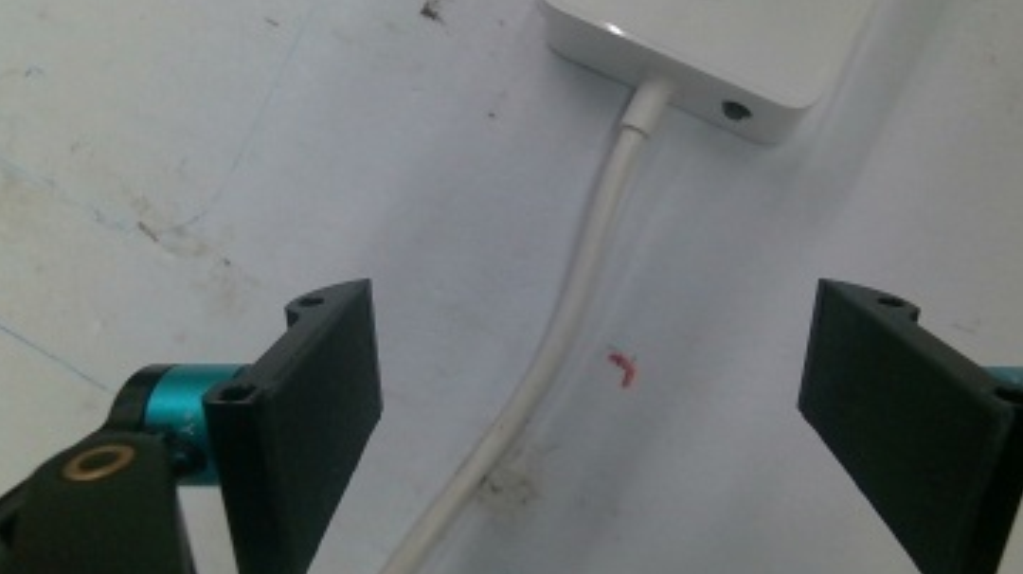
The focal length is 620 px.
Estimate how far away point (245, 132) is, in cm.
21.4
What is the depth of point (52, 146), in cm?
22.4
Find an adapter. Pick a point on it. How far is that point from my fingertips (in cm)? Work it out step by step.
Where the fingertips would meet: pixel (589, 353), depth ≈ 11.4 cm
Adapter: pixel (748, 35), depth ≈ 16.6 cm
Ahead = object depth - fingertip depth = 16.6 - 11.4 = 5.2 cm
Right of the fingertips ≈ 4.7 cm
Down from the fingertips ≈ -8.2 cm
Straight-line distance = sqrt(ahead^2 + right^2 + down^2) = sqrt(5.2^2 + 4.7^2 + (-8.2)^2) = 10.8 cm
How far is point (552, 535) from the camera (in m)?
0.19
